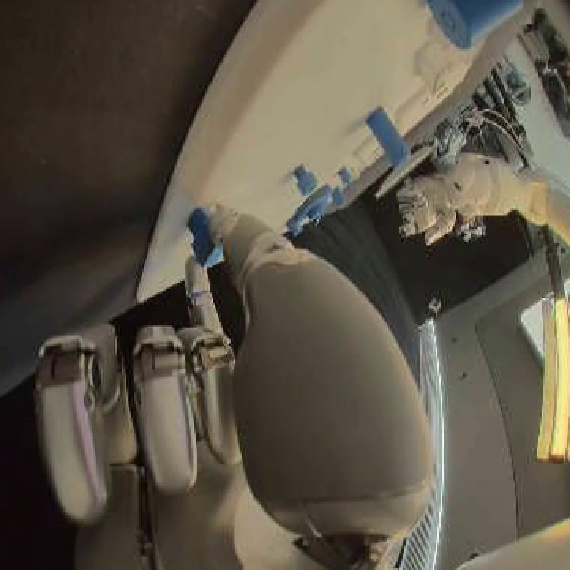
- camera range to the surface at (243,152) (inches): 3.4
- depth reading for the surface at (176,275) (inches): 6.9
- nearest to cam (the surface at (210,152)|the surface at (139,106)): surface at (139,106)
